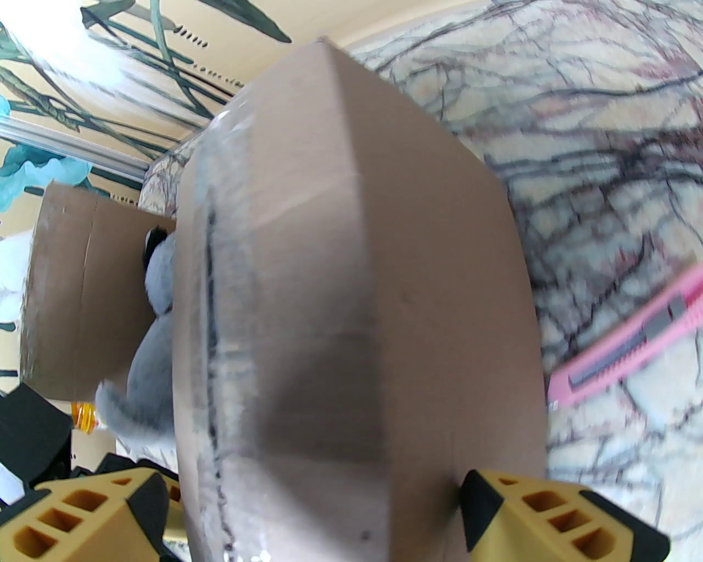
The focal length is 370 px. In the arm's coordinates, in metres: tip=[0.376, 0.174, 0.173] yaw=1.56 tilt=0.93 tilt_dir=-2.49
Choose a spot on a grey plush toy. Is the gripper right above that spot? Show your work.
Grey plush toy: at (156, 324)
Going straight down, the gripper lands at: (484, 396)
Gap right in the image ≈ -0.243 m
Gap up in the image ≈ 0.058 m
Image right, in the arm's axes = (cos(yaw), sin(yaw)) = (cos(1.56), sin(1.56)) = (0.011, 1.000)
Image up, in the arm's axes = (-sin(yaw), cos(yaw)) = (-1.000, 0.011)
Move = gap right · image right + gap up · image up = -0.243 · (0.011, 1.000) + 0.058 · (-1.000, 0.011) = (-0.061, -0.242) m
Goal = tip + move = (0.376, 0.174) + (-0.061, -0.242) = (0.315, -0.068) m
Length of the move = √((-0.061)² + (-0.242)²) = 0.250 m
Lined up (within 0.02 m)? 0.250 ≥ 0.02, so no
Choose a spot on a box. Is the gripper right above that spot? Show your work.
Box: at (357, 274)
Going straight down, the gripper lands at: (484, 396)
Gap right in the image ≈ 0.014 m (measured in the arm's xy plane; from this camera angle, the point appears left of the landing spot)
Gap up in the image ≈ 0.050 m
Image right, in the arm's axes = (cos(yaw), sin(yaw)) = (cos(1.56), sin(1.56)) = (0.011, 1.000)
Image up, in the arm's axes = (-sin(yaw), cos(yaw)) = (-1.000, 0.011)
Move = gap right · image right + gap up · image up = 0.014 · (0.011, 1.000) + 0.050 · (-1.000, 0.011) = (-0.050, 0.015) m
Goal = tip + move = (0.376, 0.174) + (-0.050, 0.015) = (0.326, 0.189) m
Length of the move = √((-0.050)² + 0.015²) = 0.052 m
Lined up (within 0.02 m)? 0.052 ≥ 0.02, so no
